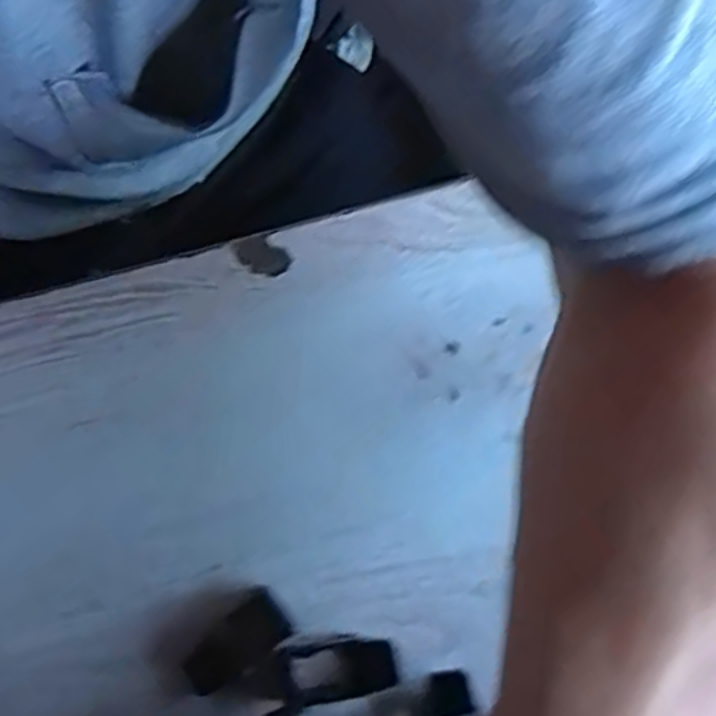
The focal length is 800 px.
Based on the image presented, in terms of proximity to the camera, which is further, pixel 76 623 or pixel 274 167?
pixel 274 167

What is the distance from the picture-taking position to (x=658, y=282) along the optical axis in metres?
0.220

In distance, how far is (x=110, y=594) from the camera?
33.8 centimetres

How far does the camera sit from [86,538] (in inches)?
13.51

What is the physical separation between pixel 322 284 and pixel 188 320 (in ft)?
0.210

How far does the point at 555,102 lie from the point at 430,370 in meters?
0.183

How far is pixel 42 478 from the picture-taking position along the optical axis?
13.60 inches

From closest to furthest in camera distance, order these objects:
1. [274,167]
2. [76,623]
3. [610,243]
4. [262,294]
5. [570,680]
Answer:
[570,680] < [610,243] < [76,623] < [262,294] < [274,167]

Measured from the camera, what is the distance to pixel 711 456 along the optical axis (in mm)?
205

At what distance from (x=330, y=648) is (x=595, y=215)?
0.215 metres

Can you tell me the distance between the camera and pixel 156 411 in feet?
1.174

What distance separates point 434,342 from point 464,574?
105 mm

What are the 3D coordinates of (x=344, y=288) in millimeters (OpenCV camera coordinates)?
(-6, -32, 372)

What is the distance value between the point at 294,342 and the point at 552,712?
21.2 cm

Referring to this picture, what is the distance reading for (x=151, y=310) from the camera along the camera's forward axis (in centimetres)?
36.4

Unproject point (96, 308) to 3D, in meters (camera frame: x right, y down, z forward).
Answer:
(-0.121, -0.023, 0.362)

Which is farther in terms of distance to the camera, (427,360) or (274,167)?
(274,167)

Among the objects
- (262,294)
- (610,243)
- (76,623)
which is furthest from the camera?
(262,294)

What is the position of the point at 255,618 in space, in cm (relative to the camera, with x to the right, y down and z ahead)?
(-4.4, 11.0, 33.7)

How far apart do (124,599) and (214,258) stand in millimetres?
157

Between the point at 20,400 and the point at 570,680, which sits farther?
the point at 20,400

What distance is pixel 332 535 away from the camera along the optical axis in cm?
34.9

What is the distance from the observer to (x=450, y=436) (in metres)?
0.363
